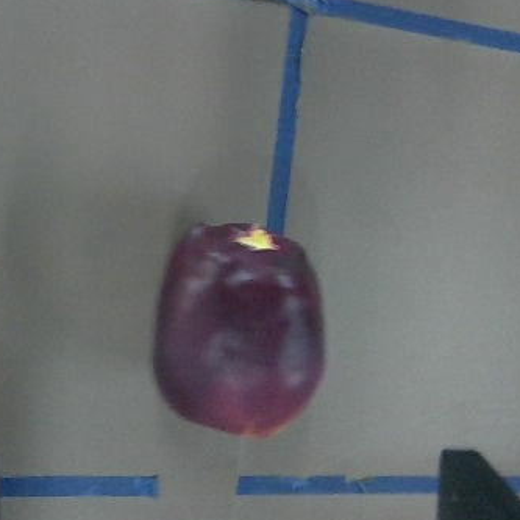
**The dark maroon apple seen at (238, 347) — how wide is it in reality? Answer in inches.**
Around 2.8 in across.

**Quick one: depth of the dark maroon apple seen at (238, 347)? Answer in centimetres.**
That's 29.7 cm.

